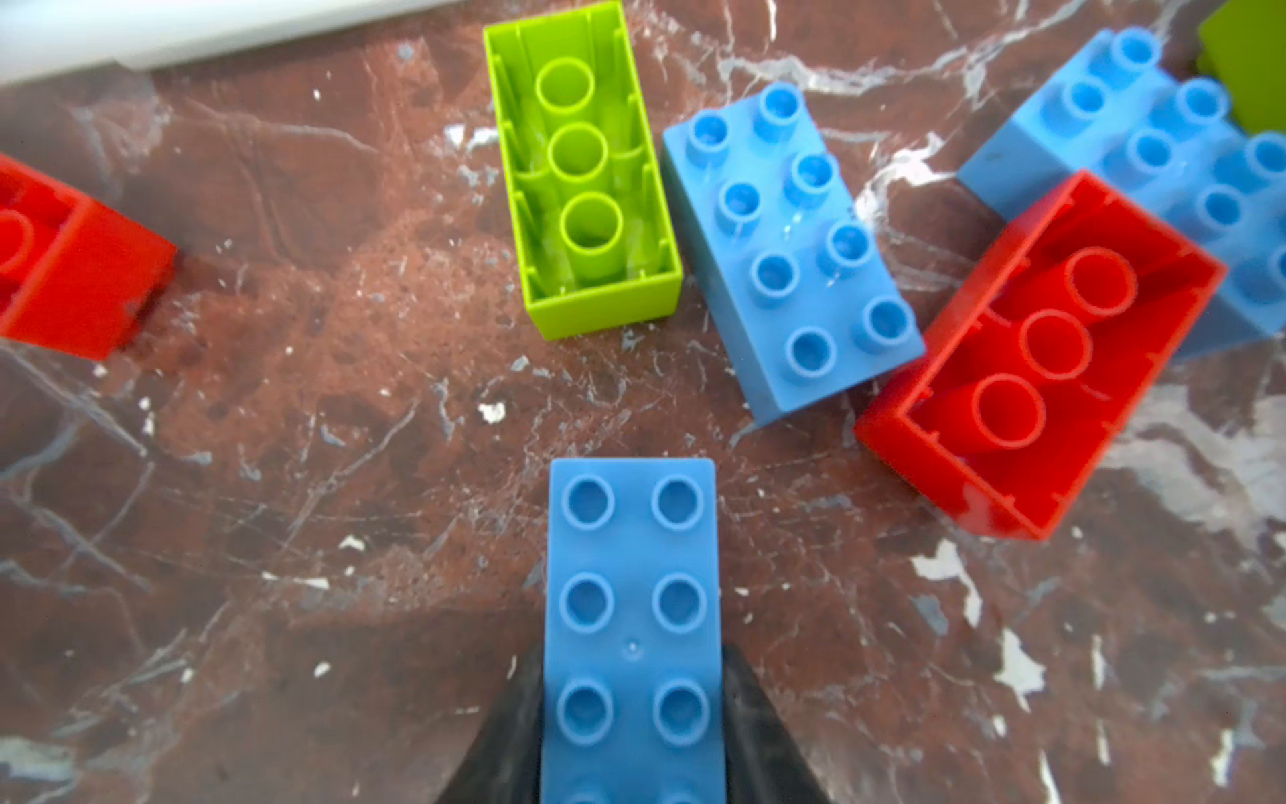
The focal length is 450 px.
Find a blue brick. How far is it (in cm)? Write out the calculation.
Position in the image: (631, 744)
Opposite edges: (545, 631), (720, 631)
Size in pixels = 720 - 545 = 175 px
Actual size: about 3.1 cm
Depth = focal length * actual size / size in pixels = 450 * 3.1 / 175 = 8.0 cm
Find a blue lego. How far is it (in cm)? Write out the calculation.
Position in the image: (814, 319)
Opposite edges: (722, 108), (844, 389)
Size in pixels = sqrt((844 - 722)^2 + (389 - 108)^2) = 306 px
Actual size: about 6.0 cm
Depth = focal length * actual size / size in pixels = 450 * 6.0 / 306 = 8.8 cm
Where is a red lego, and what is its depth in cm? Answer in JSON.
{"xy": [1055, 336], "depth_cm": 8.9}
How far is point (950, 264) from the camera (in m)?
0.113
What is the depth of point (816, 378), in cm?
8.6
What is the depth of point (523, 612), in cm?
10.1
